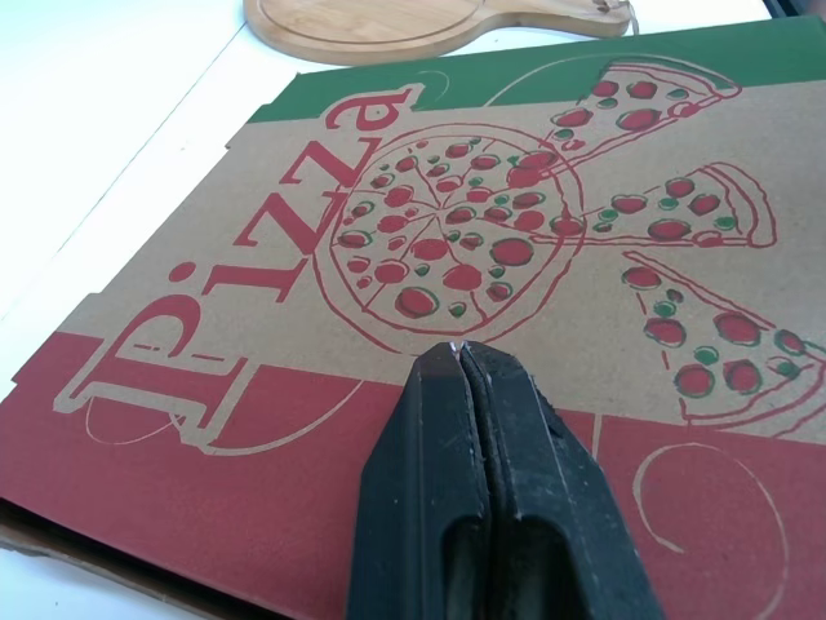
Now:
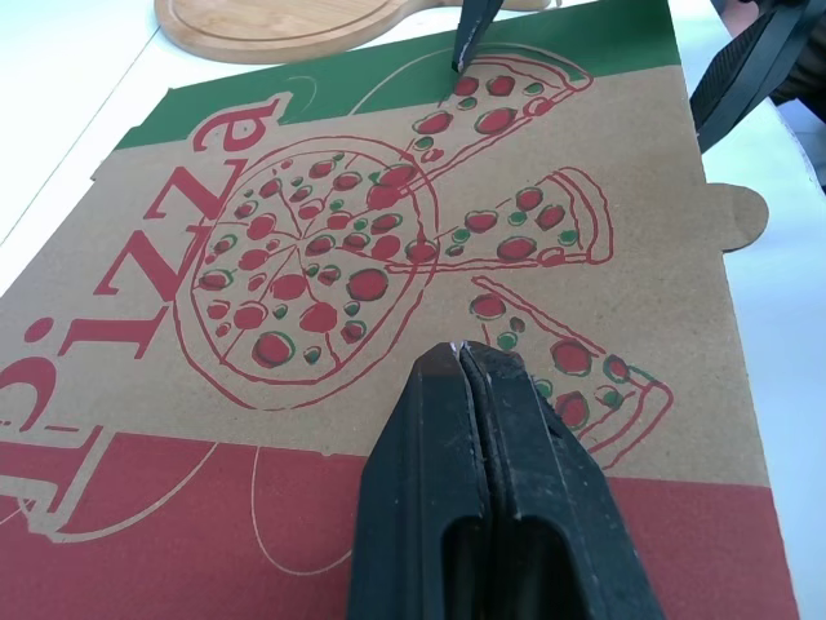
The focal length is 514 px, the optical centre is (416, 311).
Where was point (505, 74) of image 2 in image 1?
[646, 80]
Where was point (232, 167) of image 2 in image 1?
[367, 144]
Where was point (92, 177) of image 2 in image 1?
[226, 145]
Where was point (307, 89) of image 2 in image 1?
[440, 82]
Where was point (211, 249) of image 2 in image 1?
[348, 213]
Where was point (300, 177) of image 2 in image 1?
[436, 156]
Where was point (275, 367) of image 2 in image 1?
[419, 318]
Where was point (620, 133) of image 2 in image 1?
[775, 132]
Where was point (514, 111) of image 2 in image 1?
[658, 112]
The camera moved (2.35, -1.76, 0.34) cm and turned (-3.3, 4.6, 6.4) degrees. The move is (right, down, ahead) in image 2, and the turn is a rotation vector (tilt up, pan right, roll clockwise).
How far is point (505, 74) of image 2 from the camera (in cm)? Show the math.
Match in image 1: (646, 80)
Lens distortion: small
Without the rotation = (646, 80) rotated by (3.3, -4.6, -6.4) degrees = (576, 29)
Shift in x = 576 − 505 = 71 px
Pixels from centre = 576 − 416 = 160 px
Depth = (focal length × move right − pixels from centre × move ahead) ÷ shift = (514 × 2.35 − 160 × 0.34) ÷ 71 = (1207.9 − 54.4) ÷ 71 = 1153.5 ÷ 71 = 16.2 cm
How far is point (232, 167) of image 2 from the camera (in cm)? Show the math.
Match in image 1: (367, 144)
Lens distortion: small
Without the rotation = (367, 144) rotated by (3.3, -4.6, -6.4) degrees = (303, 117)
Shift in x = 303 − 232 = 71 px
Pixels from centre = 303 − 416 = -113 px
Depth = (focal length × move right − pixels from centre × move ahead) ÷ shift = (514 × 2.35 − (-113) × 0.34) ÷ 71 = (1207.9 − (-38.42)) ÷ 71 = 1246.32 ÷ 71 = 17.6 cm
